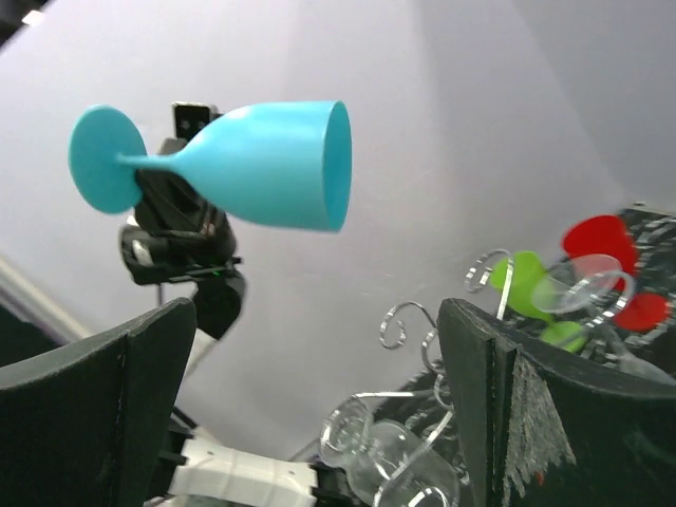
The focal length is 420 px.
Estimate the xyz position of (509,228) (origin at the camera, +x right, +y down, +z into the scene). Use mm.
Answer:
(354, -60, 859)

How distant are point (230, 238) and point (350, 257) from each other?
0.40 metres

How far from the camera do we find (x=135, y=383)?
0.332ft

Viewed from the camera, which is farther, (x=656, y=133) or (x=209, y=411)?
(x=209, y=411)

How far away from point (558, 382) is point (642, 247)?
839 mm

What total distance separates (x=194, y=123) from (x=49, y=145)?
0.45 m

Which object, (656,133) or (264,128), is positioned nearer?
(264,128)

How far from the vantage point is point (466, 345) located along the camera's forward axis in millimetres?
120

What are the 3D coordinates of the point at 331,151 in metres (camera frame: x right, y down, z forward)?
(-0.004, -0.061, 0.240)

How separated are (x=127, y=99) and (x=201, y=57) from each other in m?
0.15

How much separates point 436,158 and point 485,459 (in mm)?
753

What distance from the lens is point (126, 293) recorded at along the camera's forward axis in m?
0.81

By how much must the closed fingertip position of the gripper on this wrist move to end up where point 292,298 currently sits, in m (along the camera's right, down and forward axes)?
(-0.086, 0.066, 0.693)

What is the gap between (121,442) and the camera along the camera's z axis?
95 mm

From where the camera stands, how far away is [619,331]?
63.8 cm

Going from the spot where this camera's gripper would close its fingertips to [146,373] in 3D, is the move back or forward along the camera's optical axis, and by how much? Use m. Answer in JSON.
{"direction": "back", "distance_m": 0.042}

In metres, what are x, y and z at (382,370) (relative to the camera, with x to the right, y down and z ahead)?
(0.097, 0.248, 0.912)

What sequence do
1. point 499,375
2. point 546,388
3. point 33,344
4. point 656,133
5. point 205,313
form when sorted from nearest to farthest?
point 546,388, point 499,375, point 205,313, point 656,133, point 33,344

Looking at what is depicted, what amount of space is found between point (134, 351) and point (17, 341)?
3.052ft

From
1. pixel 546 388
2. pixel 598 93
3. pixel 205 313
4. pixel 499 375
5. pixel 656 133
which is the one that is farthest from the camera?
pixel 598 93

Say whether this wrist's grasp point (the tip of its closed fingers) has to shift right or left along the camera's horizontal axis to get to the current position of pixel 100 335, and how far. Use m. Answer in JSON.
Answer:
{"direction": "left", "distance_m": 0.051}

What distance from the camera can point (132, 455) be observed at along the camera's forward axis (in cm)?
10.0

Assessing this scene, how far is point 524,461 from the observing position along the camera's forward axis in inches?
3.35

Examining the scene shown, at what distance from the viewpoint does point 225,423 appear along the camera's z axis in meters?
0.90

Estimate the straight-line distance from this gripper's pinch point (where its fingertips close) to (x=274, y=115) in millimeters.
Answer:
132

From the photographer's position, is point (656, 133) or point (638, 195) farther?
point (638, 195)

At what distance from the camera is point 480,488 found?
0.11m
